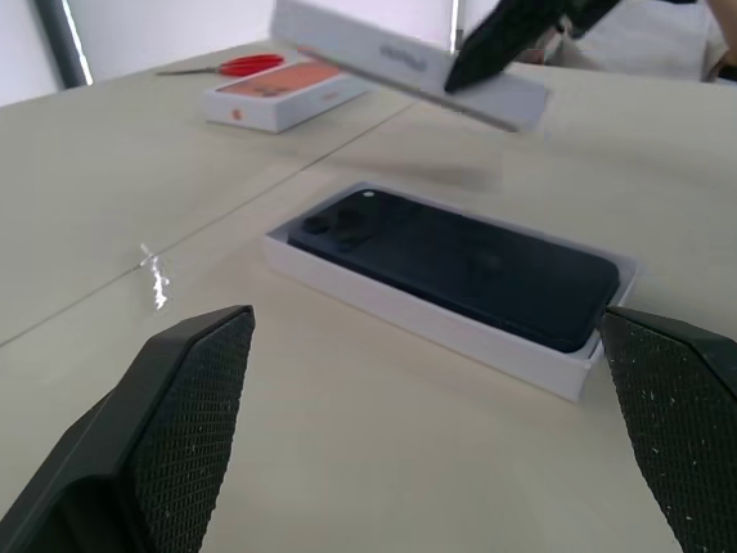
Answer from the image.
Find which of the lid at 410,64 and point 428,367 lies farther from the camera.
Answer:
The lid at 410,64
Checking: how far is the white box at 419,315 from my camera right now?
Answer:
About 22.8 cm
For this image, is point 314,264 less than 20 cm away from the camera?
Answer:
Nope
